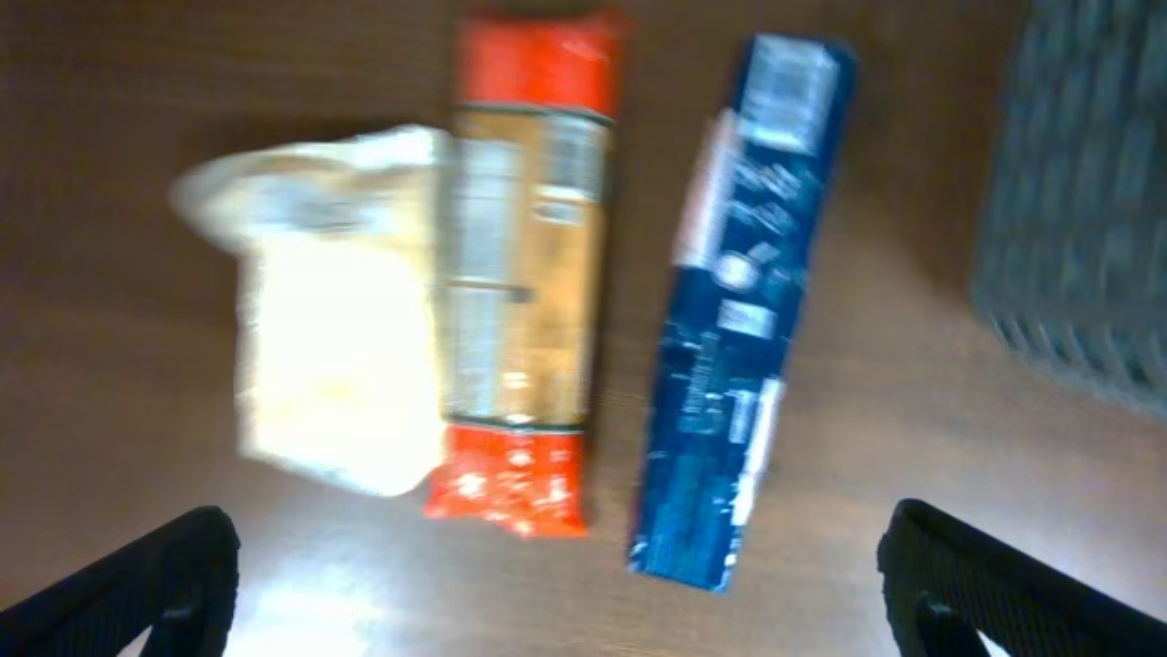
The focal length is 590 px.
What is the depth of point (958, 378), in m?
0.341
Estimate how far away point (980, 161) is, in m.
0.334
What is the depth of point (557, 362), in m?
0.348
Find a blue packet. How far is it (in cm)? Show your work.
Pixel: (772, 139)
Opposite edges: (669, 579), (793, 38)
Apparent size = √((793 - 669)² + (579 - 38)²) = 555 px
True size ≈ 26.8 cm
Distance from the camera = focal length · true size / apparent size = 590 · 26.8 / 555 = 28.5 cm
